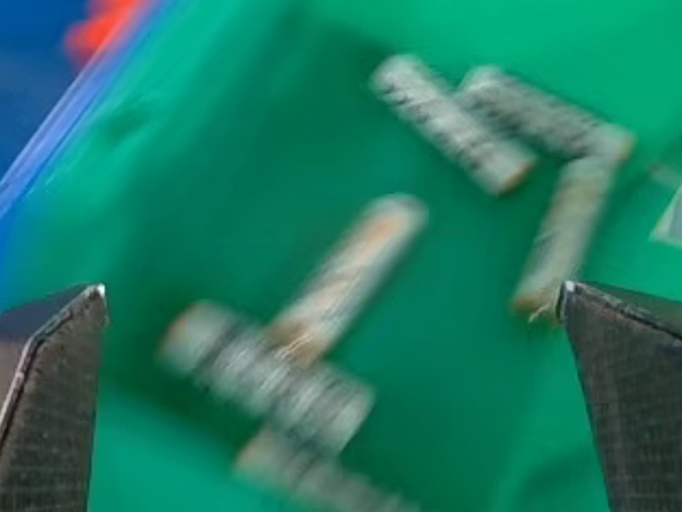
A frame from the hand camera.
Does the spot at pixel <25, 445> sit beyond the 4cm mark from the camera?
Answer:
yes
The spot at pixel <648, 364> is how far from the camera? (in cm) Leave out the unit.
Answer:
8.8
Please tell me the depth of the spot at pixel <51, 260> as seen from the camera. (in cm) Leave out the unit.
Answer:
13.9
Find the distance between the spot at pixel <500, 510> and the camera. (in cm) Leave out the unit.
Answer:
20.9
Which of the spot at pixel <79, 157> and the spot at pixel <656, 417> is at the front, depth-wise?
Answer:
spot at pixel <656, 417>
please estimate depth for the spot at pixel <31, 491>
(in cm) Leave out the unit.
Answer:
6.7
So how far is the spot at pixel <31, 491> from the spot at pixel <51, 260>? (in cm) Leave out the unit.
Answer:
7.9
So how far is the spot at pixel <656, 417> from the spot at pixel <79, 157>? (in cm) Leave out the unit.
Answer:
9.3
